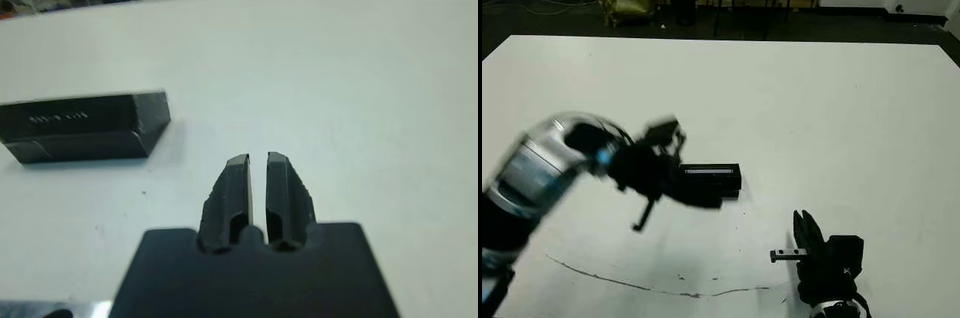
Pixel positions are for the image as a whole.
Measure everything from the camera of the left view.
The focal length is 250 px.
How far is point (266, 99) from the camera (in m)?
0.26
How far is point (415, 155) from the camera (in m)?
0.19
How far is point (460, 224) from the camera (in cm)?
14.7
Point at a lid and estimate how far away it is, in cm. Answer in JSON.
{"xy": [72, 114], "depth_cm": 20.1}
